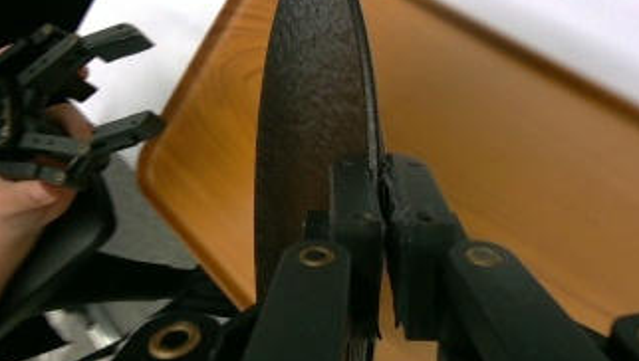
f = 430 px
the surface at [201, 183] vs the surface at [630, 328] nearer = surface at [630, 328]
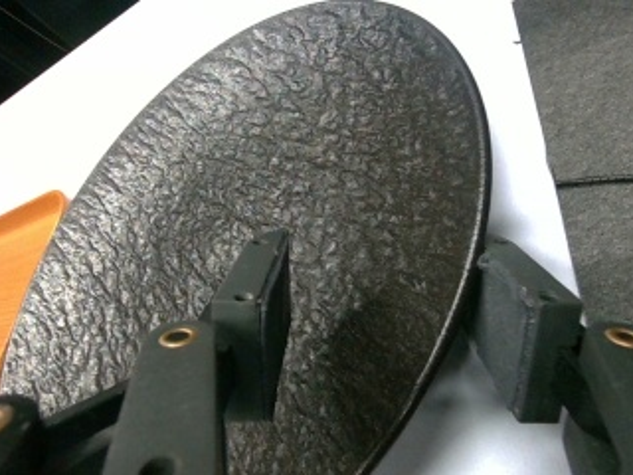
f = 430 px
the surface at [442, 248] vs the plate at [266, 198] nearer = surface at [442, 248]
